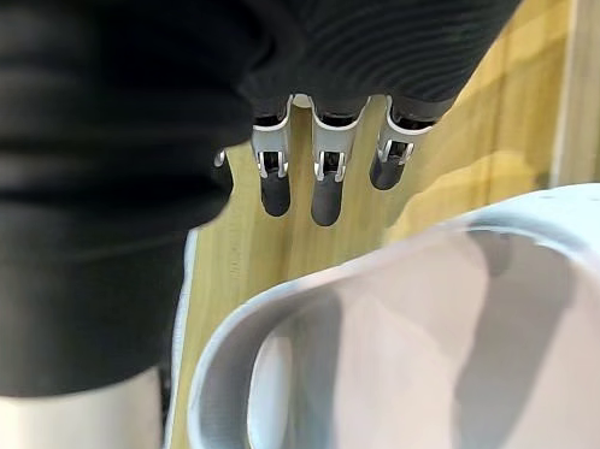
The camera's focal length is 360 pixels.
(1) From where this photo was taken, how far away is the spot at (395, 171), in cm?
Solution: 13.4
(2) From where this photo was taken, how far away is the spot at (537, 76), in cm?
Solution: 10.8
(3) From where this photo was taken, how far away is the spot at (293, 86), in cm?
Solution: 7.3
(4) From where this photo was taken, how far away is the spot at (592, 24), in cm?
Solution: 10.3
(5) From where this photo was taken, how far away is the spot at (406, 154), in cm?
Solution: 12.7
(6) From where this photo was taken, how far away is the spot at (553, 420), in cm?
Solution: 11.4
